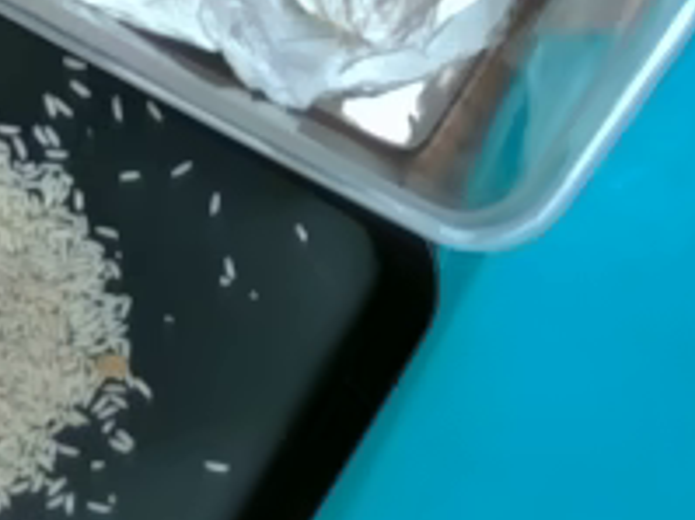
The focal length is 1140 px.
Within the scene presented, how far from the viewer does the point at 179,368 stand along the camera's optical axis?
1.063 ft

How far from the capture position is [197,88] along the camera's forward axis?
25.7 centimetres

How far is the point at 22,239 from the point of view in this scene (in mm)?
313

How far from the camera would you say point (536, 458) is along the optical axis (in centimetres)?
34.0

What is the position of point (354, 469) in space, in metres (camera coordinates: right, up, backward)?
(0.001, -0.061, -0.335)

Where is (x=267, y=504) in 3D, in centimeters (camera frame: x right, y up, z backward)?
(-2.4, -7.0, -32.8)

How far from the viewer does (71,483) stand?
0.33m

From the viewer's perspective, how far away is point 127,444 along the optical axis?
325 mm

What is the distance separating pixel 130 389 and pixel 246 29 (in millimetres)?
112

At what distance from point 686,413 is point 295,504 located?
4.54 inches

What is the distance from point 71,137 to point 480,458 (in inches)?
5.87

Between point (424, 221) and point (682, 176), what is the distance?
12.1 centimetres

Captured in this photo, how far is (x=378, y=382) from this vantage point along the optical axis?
31.8 centimetres

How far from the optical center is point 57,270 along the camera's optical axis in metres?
0.32

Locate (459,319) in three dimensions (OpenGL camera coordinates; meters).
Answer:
(0.030, -0.017, -0.332)

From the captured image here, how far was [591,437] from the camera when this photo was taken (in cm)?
34.1

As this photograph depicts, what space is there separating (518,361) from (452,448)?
32 millimetres

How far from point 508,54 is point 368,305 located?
0.08 metres
